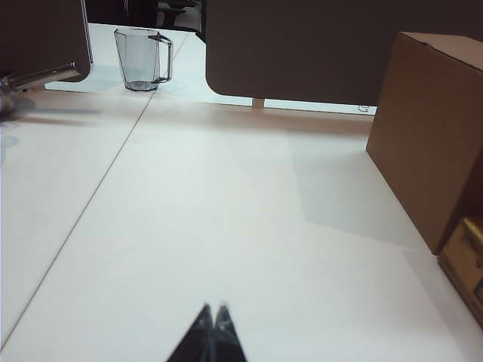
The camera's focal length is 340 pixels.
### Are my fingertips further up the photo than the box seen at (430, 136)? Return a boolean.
false

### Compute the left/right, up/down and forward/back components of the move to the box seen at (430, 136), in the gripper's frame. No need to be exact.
right: 20 centimetres, down: 5 centimetres and forward: 28 centimetres

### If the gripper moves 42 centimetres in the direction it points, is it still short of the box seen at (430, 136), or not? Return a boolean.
false

